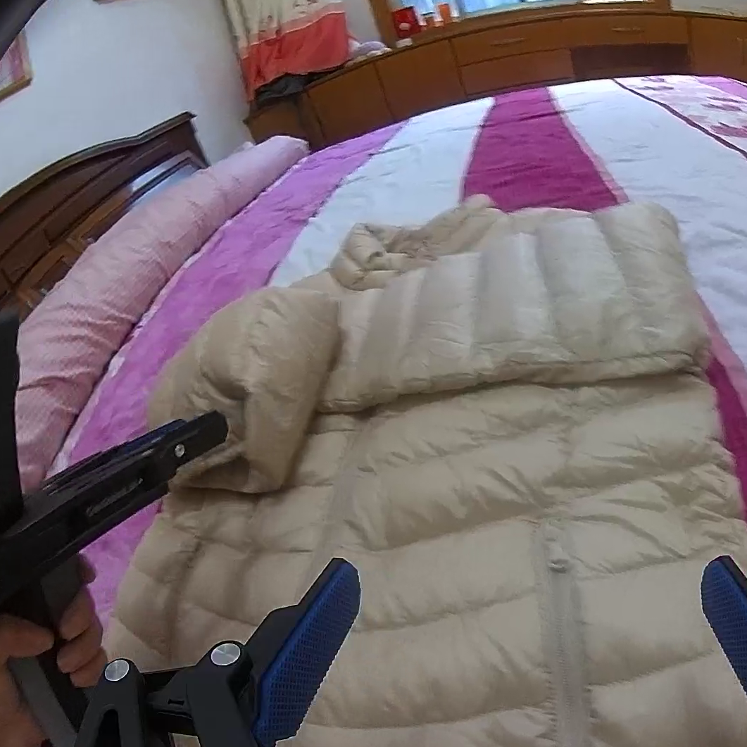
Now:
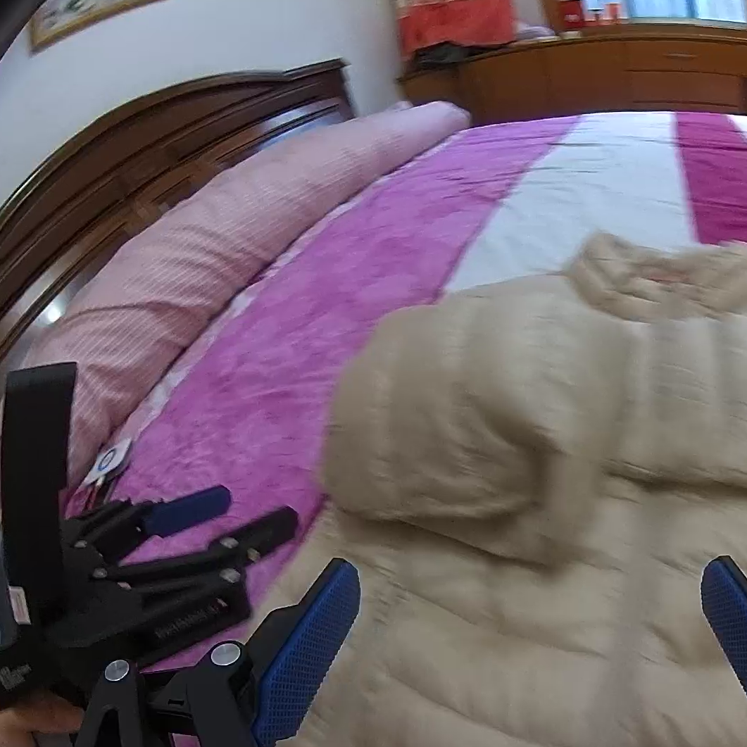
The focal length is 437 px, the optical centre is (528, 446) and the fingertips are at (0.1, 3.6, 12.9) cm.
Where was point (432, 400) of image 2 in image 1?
[189, 384]
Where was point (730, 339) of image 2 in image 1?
[430, 276]
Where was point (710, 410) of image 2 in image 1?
[399, 338]
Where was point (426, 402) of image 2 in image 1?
[186, 387]
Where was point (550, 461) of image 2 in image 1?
[246, 404]
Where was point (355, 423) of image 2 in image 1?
[157, 420]
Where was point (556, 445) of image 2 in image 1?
[247, 389]
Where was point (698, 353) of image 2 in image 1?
[402, 297]
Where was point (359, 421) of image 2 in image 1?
[159, 417]
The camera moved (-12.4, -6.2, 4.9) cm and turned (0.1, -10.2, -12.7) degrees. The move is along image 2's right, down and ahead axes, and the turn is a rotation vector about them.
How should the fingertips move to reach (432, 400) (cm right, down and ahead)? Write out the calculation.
Match in image 1: (189, 384)
Lens distortion: too large to triangulate
Depth by eye ≈ 21.9 cm
Right of the camera = (x − centre x) × depth / focal length = (432 − 528) × 21.9 / 437 = -4.8 cm
Down from the camera = (y − centre y) × depth / focal length = (400 − 446) × 21.9 / 437 = -2.3 cm
Offset = (right, down, depth) − fingertips = (-4.8, -2.3, 21.9) − (0.1, 3.6, 12.9) = (-4.9, -5.9, 9.0) cm
Between the fingers? no
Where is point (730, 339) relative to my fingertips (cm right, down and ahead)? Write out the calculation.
Match in image 1: (430, 276)
Lens distortion: too large to triangulate
Depth by eye ≈ 26.8 cm
Right of the camera ≈ 13.7 cm
Down from the camera ≈ -7.3 cm
Offset = (right, down, depth) − fingertips = (13.7, -7.3, 26.8) − (0.1, 3.6, 12.9) = (13.6, -10.9, 13.9) cm
Between the fingers? no
